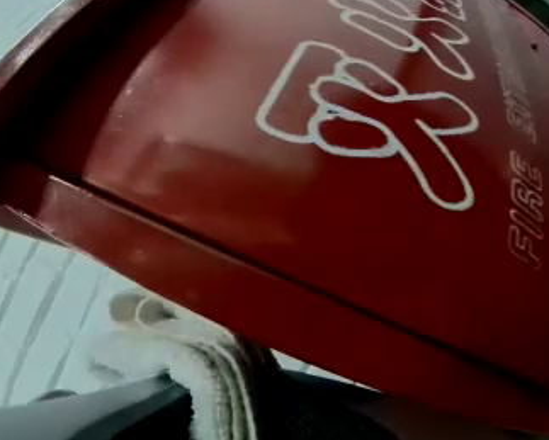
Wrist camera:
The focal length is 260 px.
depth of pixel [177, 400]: 7 cm.
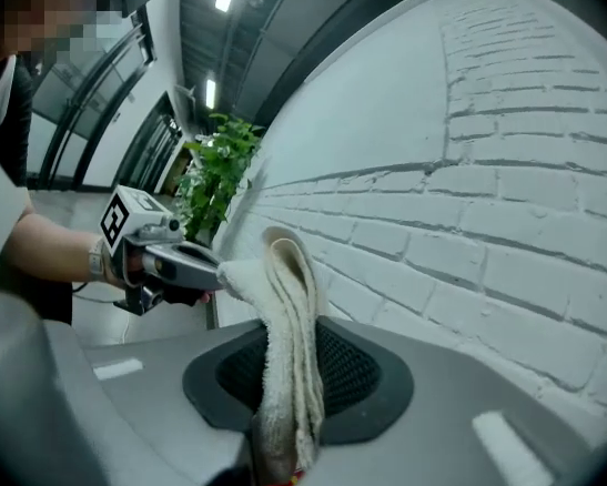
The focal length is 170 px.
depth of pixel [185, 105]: 309 cm.
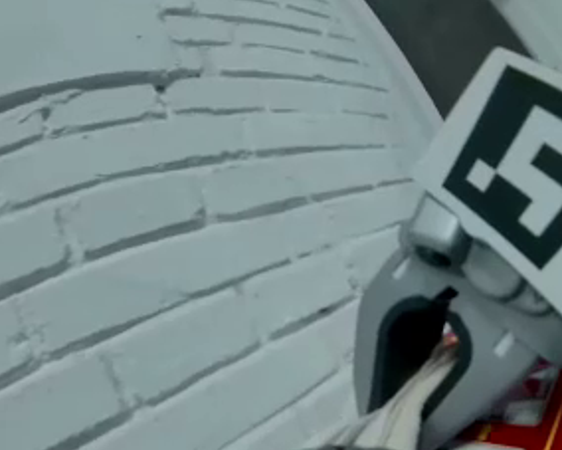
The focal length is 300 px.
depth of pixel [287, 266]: 31 cm.
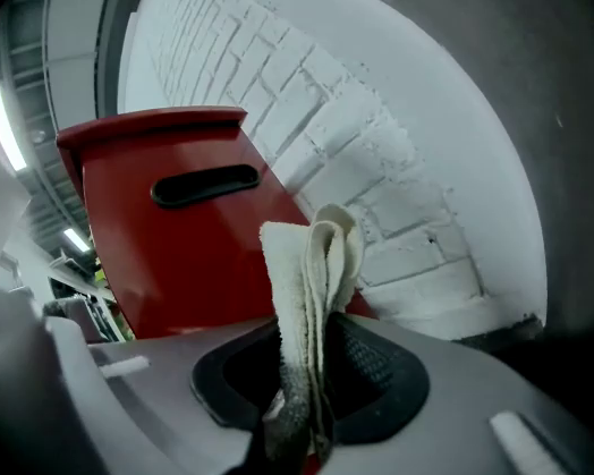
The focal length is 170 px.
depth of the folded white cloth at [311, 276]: 10 cm.
